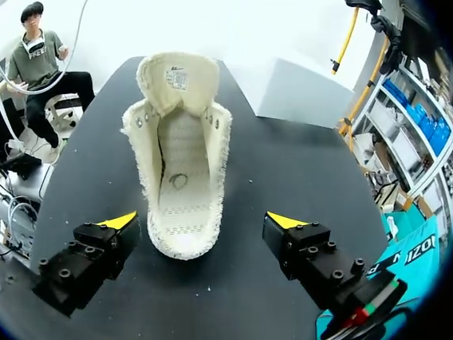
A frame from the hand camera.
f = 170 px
### To put the shoebox on the opposite side of the shoe in the camera's view, should it be moved left or right?
left

### If this photo were mirrored by mistake, on which side of the shoe would the shoebox appear, left or right?
left

